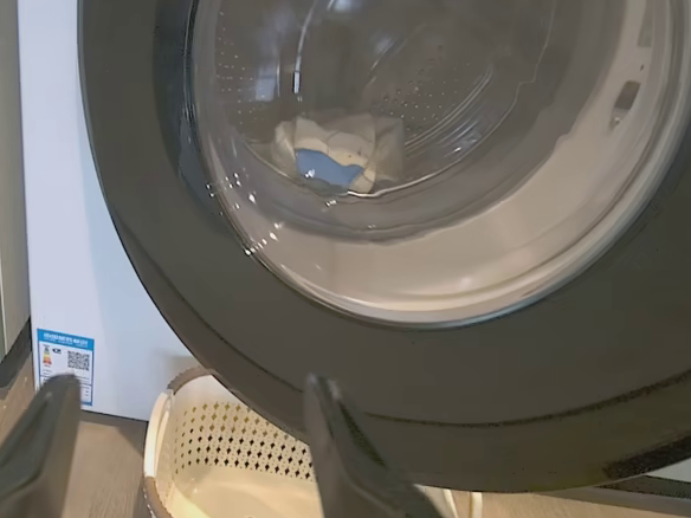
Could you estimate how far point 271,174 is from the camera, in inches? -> 19.9 in, roughly.
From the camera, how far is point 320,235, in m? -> Its depth is about 0.522 m.
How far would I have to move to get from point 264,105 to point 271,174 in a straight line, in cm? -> ~5.7 cm
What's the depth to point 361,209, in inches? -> The camera is 21.2 in from point 361,209.
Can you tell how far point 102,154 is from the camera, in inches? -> The depth is 17.5 in.
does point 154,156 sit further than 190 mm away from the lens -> yes
